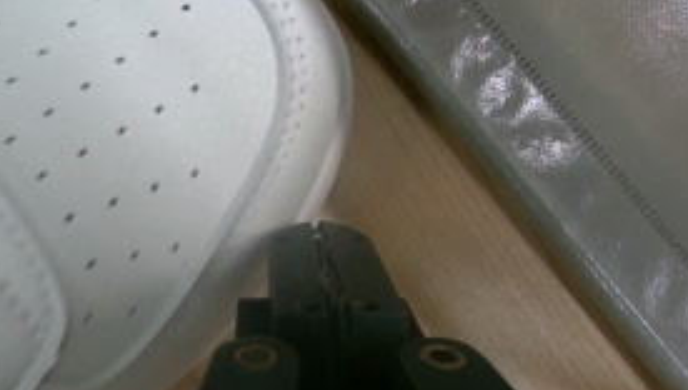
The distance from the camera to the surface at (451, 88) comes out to 159 millimeters.
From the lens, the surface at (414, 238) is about 154 millimeters away.
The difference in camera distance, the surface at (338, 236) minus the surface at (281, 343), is 41 millimeters.
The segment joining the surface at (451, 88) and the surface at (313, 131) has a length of 55 millimeters.
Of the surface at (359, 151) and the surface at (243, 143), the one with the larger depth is the surface at (359, 151).
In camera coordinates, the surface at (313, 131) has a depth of 120 millimeters.
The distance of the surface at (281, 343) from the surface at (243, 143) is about 51 millimeters.
